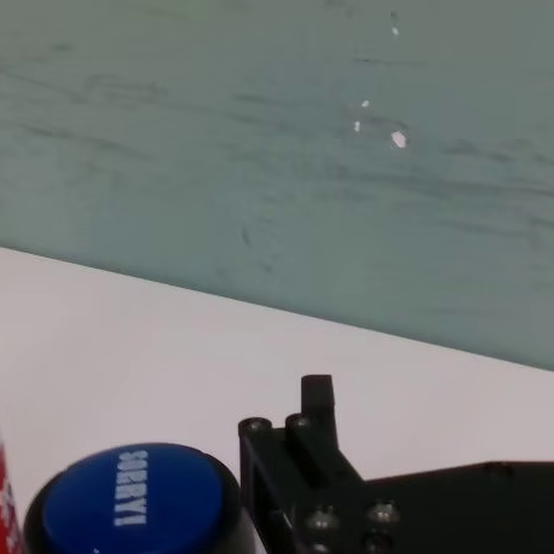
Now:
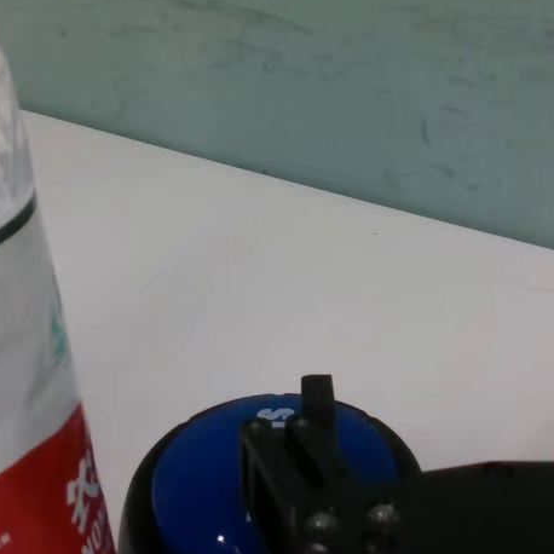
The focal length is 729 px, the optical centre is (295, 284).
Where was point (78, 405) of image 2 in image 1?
[1, 444]
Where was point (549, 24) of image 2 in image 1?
[328, 160]
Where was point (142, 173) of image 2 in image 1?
[2, 275]
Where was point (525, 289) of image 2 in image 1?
[325, 356]
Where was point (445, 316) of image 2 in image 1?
[265, 380]
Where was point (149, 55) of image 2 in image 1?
[7, 172]
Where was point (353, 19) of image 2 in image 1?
[184, 150]
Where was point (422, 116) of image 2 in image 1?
[243, 224]
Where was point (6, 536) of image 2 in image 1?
out of view
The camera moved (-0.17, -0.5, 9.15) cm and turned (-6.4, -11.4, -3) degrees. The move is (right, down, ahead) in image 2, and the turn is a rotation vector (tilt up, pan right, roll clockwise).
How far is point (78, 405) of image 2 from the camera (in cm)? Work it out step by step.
Match in image 1: (1, 444)
Lens distortion: small
Without the rotation = (1, 444) rotated by (6.4, 11.4, 3) degrees = (157, 343)
Disparity in x = 157 − 78 = 79 px
Pixels from centre = 157 − 295 = -138 px
Depth = (focal length × move right − pixels from centre × move ahead) / disparity = (729 × (-0.17) − (-138) × 9.15) / 79 = (-123.93 − (-1262.7)) / 79 = 1138.77 / 79 = 14.4 cm
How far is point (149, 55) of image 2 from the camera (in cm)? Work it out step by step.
Match in image 1: (7, 172)
Lens distortion: small
Without the rotation = (7, 172) rotated by (6.4, 11.4, 3) degrees = (168, 84)
Disparity in y = 84 − 55 = 29 px
Pixels from centre = 84 − 284 = -200 px
Depth = (focal length × move down − pixels from centre × move ahead) / disparity = (729 × (-0.5) − (-200) × 9.15) / 29 = (-364.5 − (-1830)) / 29 = 1465.5 / 29 = 50.5 cm
